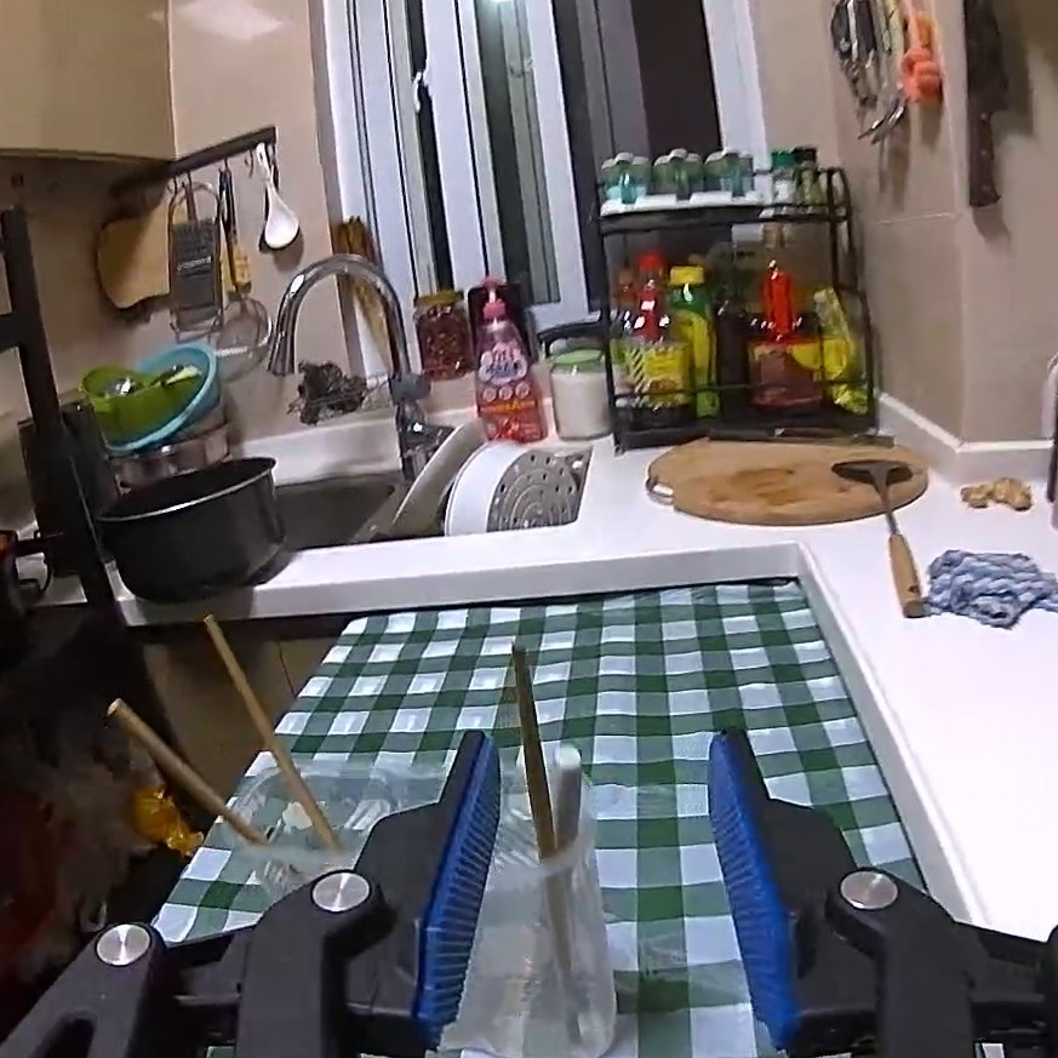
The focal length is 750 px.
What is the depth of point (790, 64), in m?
1.009
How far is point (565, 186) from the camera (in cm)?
120.5
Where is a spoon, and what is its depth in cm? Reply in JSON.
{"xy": [867, 470], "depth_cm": 79.9}
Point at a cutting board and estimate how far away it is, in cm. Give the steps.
Location: (725, 481)
Edge pixels: (650, 481), (926, 485)
Apparent size = sqrt((926 - 650)^2 + (485 - 481)^2) = 276 px
Actual size ≈ 33.7 cm
Distance = focal length * actual size / apparent size = 750 * 33.7 / 276 = 91.6 cm
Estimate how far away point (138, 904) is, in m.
0.788
